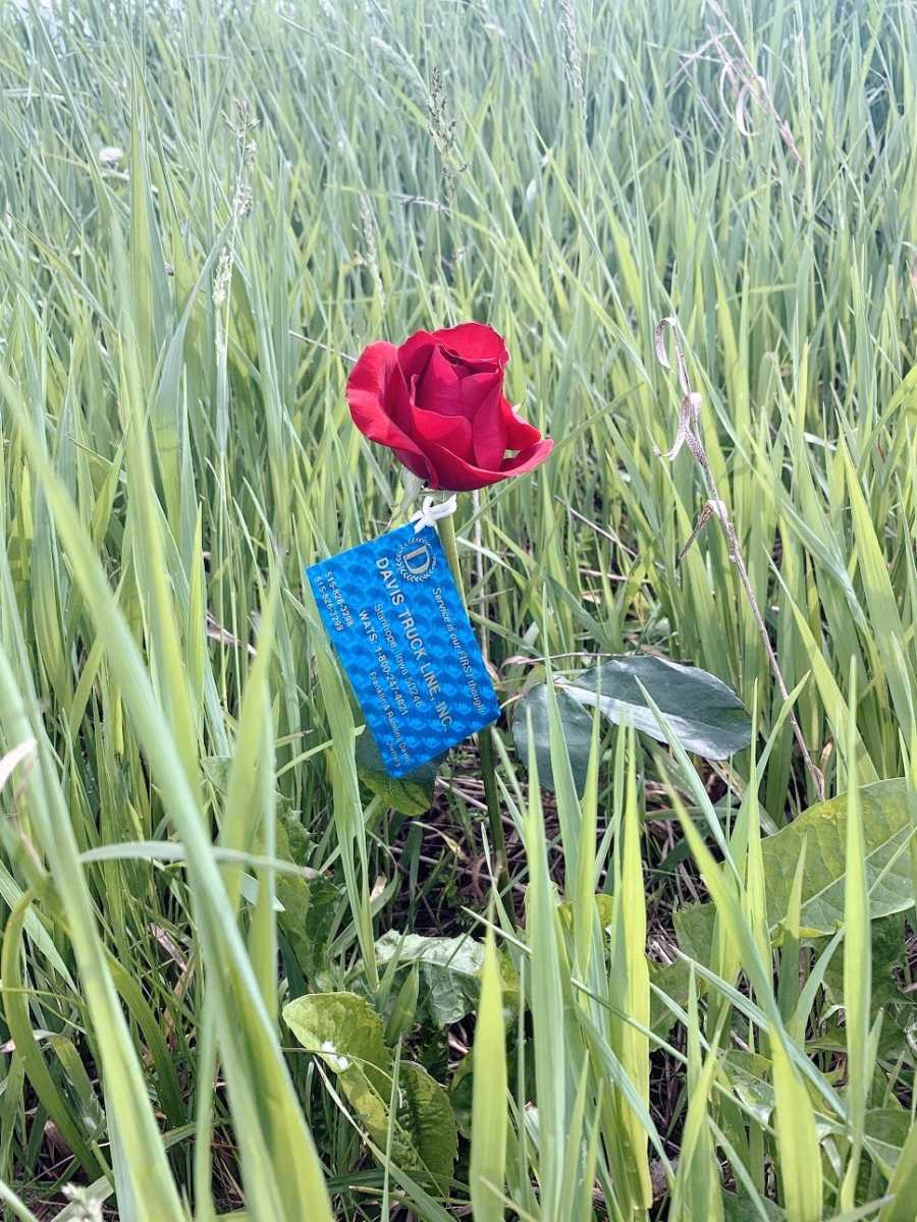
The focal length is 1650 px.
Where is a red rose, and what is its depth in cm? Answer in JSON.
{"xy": [445, 408], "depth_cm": 61.9}
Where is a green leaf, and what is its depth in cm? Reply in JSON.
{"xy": [625, 698], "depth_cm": 67.8}
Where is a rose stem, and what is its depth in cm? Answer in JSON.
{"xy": [484, 732], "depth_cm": 65.4}
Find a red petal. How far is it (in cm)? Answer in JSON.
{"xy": [383, 402], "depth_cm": 61.5}
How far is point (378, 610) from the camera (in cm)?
63.7
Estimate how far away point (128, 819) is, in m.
0.649
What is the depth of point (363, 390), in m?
0.607
